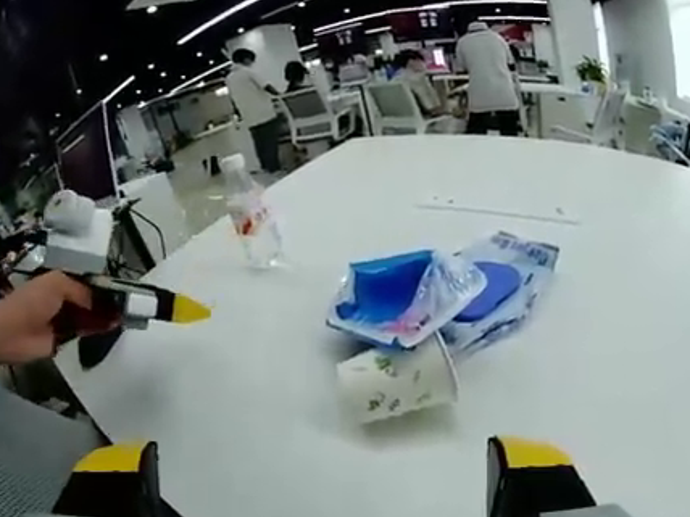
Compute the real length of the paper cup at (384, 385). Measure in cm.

~8.2 centimeters

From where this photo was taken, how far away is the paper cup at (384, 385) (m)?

~0.233 meters

